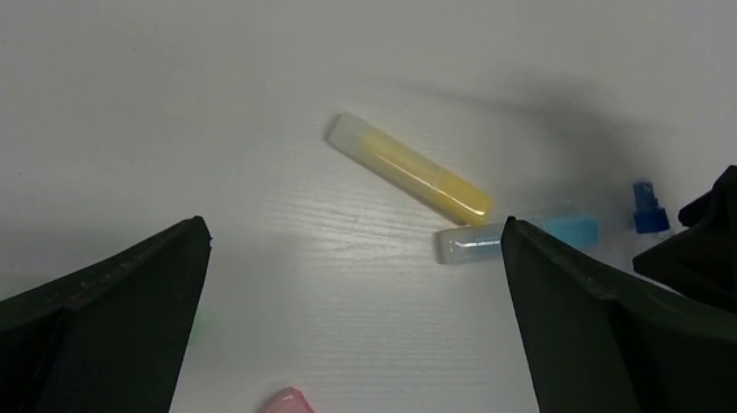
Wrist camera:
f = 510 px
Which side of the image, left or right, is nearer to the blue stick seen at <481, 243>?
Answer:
Right
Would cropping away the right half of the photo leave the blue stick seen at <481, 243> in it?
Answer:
No
